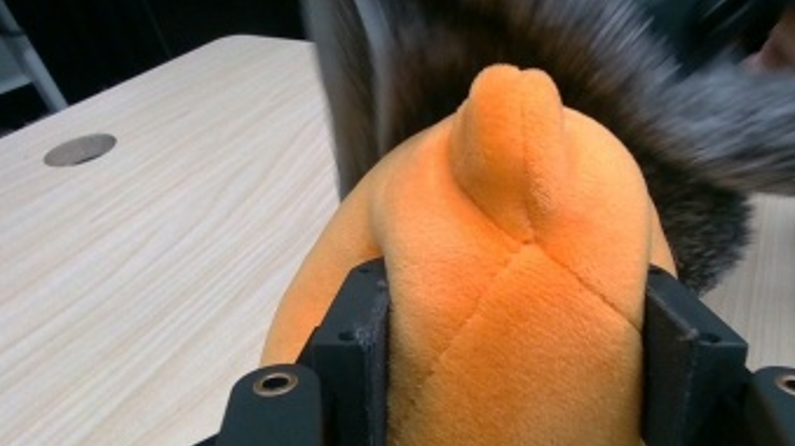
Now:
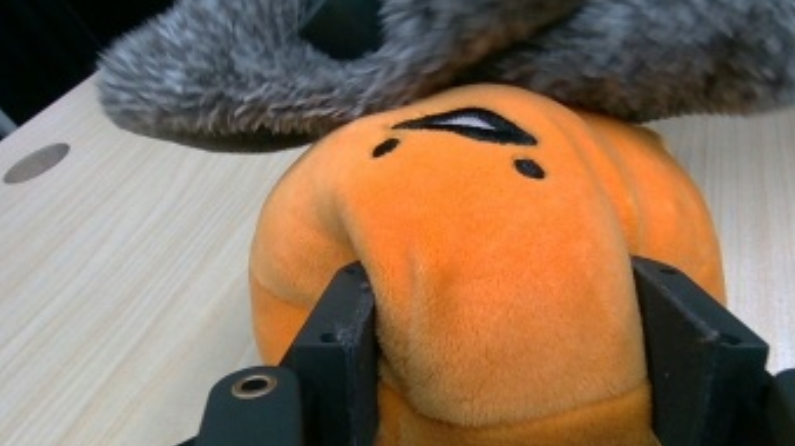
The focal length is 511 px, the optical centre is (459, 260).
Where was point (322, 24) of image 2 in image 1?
moved
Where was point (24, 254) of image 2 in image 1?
[51, 246]
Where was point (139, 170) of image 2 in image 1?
[183, 183]
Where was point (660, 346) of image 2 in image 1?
on the gripper
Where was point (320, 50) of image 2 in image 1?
moved
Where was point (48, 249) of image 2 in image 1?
[76, 247]
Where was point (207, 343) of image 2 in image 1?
[223, 395]
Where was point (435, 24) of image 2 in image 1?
moved
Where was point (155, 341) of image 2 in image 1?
[170, 378]
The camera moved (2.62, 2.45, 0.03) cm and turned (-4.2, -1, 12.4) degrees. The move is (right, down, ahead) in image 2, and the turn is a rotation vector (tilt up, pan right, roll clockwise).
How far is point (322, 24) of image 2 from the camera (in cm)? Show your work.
Match in image 1: it moved, so can't triangulate
Depth by eye ≈ 11.4 cm
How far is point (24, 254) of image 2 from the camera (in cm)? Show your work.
Match in image 1: (51, 246)
Lens distortion: small
With the camera's turn undone = (51, 246) rotated by (4.2, 1, -12.4) degrees = (68, 295)
Shift in x = 68 − 24 = 44 px
Pixels from centre = 68 − 459 = -391 px
Depth = (focal length × move right − pixels from centre × move ahead) ÷ shift = (511 × 2.62 − (-391) × 0.03) ÷ 44 = (1338.82 − (-11.73)) ÷ 44 = 1350.55 ÷ 44 = 30.7 cm
